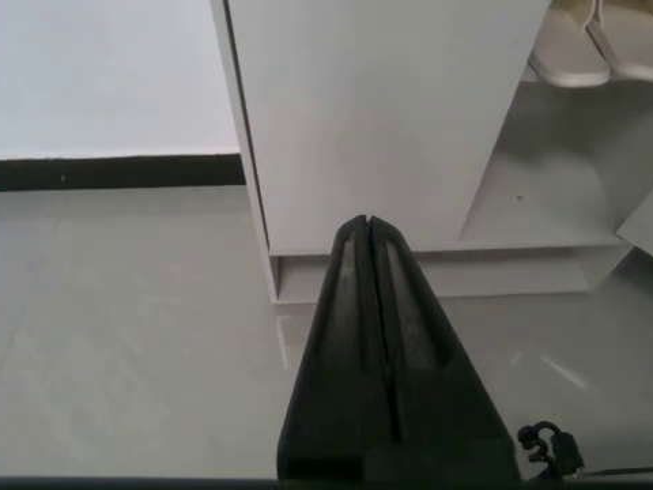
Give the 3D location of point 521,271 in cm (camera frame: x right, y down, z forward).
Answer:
(33.7, 4.7, 76.8)

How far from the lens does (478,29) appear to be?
38.5 centimetres

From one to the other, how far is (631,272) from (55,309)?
1004 millimetres

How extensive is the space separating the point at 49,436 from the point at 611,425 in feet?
2.645

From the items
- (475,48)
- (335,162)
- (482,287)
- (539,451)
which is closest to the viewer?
(475,48)

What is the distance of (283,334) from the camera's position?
28.15 inches

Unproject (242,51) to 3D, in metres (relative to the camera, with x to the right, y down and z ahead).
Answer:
(-0.073, -0.167, 0.386)

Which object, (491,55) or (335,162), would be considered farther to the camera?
(335,162)

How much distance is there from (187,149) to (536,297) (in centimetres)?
68.0

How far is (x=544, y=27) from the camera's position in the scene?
519 millimetres

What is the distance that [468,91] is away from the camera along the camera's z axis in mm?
434

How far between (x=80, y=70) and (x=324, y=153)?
1.546ft

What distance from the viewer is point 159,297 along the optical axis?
0.747 m

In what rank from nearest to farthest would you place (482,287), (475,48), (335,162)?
1. (475,48)
2. (335,162)
3. (482,287)

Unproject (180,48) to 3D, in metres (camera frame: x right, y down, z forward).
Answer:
(-0.223, -0.298, 0.678)

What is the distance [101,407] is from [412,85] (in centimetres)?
60.5

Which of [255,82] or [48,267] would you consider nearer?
[255,82]

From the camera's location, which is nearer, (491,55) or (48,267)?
(491,55)

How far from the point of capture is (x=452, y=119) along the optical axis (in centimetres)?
45.9

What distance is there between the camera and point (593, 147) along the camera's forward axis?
0.708 m

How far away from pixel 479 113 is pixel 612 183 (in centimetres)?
34.3

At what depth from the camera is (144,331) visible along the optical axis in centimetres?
71.1

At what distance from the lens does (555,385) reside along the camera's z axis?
67.4cm
